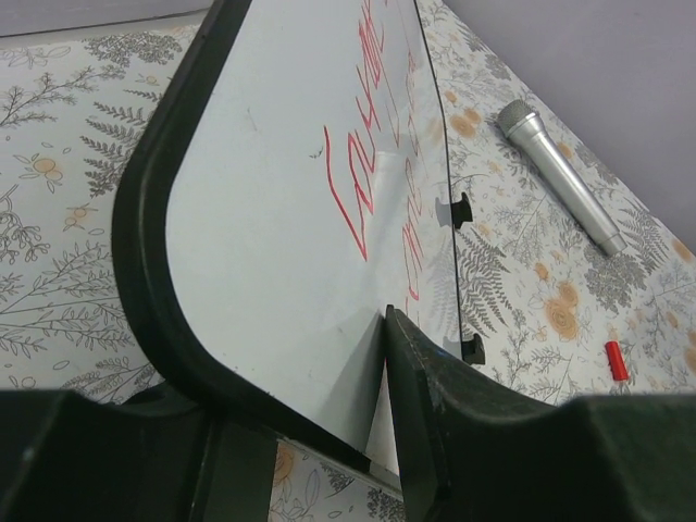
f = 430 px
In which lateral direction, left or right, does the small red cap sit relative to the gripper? Right
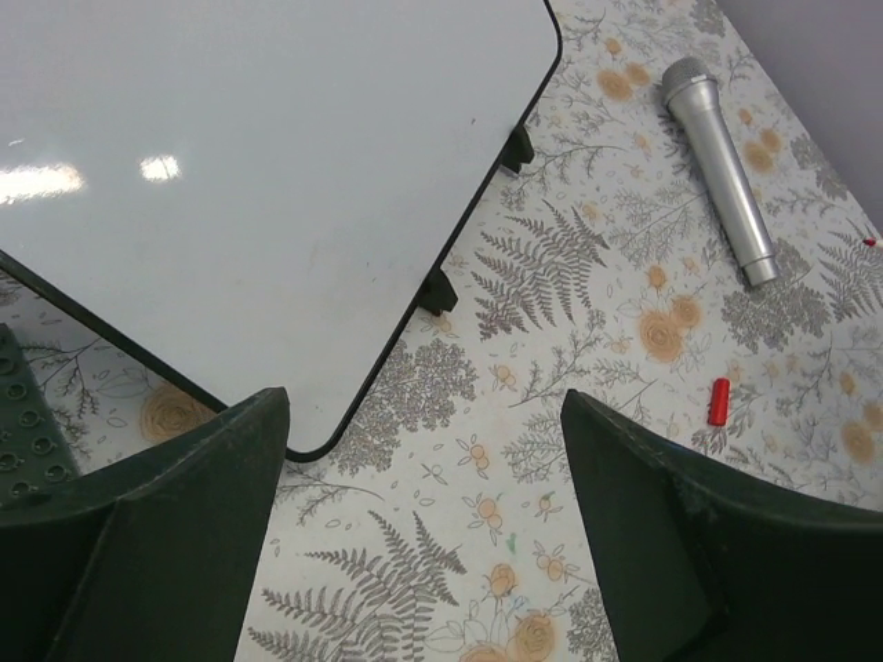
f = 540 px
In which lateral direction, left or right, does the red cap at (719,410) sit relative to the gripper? Right
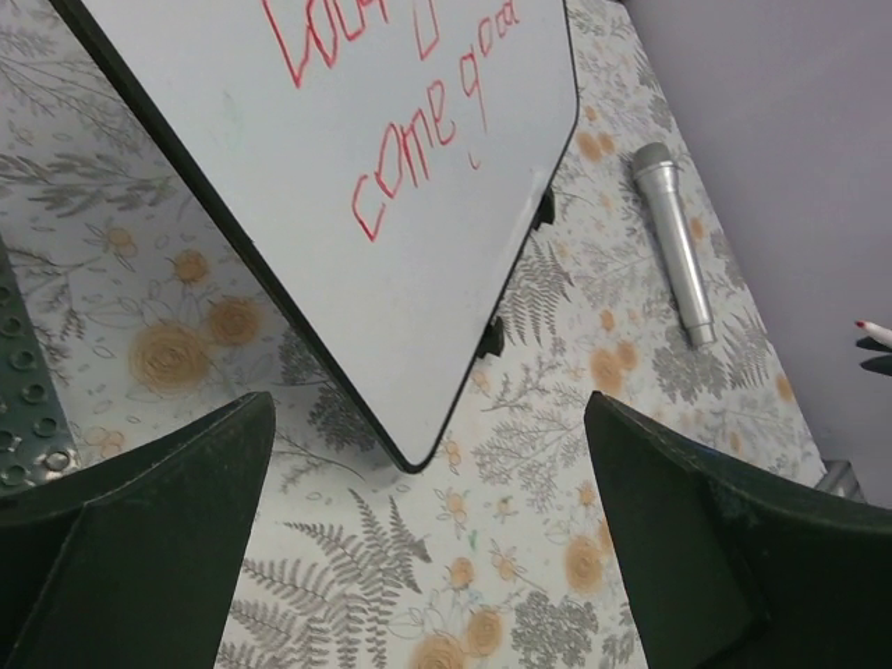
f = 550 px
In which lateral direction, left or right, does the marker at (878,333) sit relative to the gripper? Right
